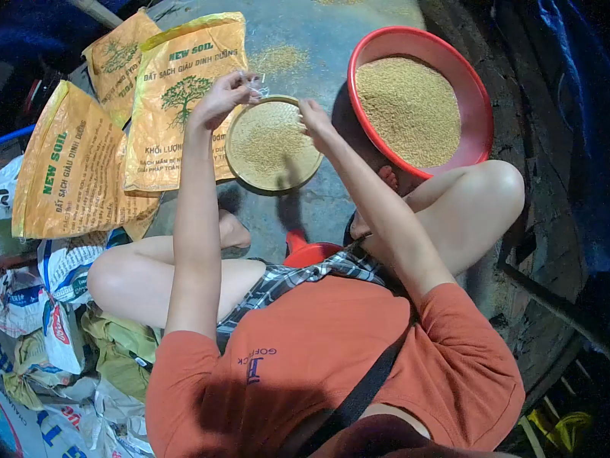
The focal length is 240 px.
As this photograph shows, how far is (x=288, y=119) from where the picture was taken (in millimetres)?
598

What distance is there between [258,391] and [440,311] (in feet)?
0.65

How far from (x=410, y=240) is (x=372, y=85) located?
429 millimetres

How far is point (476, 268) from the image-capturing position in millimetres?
700

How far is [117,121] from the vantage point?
1.840 ft

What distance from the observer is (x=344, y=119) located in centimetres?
60.2

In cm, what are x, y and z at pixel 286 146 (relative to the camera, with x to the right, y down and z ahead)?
(-4.7, -22.3, 60.6)

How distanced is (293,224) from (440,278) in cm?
45.7

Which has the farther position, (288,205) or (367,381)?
(288,205)

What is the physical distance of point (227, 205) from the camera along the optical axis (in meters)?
0.64

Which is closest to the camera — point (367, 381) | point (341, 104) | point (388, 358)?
point (367, 381)

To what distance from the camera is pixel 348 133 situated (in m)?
0.60

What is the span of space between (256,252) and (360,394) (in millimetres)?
539

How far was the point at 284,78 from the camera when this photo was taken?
58.6 centimetres

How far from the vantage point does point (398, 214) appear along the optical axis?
0.32 metres

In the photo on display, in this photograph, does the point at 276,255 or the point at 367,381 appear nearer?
the point at 367,381

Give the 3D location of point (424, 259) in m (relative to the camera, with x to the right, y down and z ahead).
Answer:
(0.157, 0.040, 0.279)

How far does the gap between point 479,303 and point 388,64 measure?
0.92 m

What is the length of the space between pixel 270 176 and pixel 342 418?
1.891 feet

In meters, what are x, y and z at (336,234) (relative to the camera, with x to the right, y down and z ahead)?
(0.088, 0.016, 0.660)

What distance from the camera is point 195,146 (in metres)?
0.28

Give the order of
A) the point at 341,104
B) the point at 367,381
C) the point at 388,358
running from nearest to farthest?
1. the point at 367,381
2. the point at 388,358
3. the point at 341,104

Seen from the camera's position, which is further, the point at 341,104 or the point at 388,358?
the point at 341,104
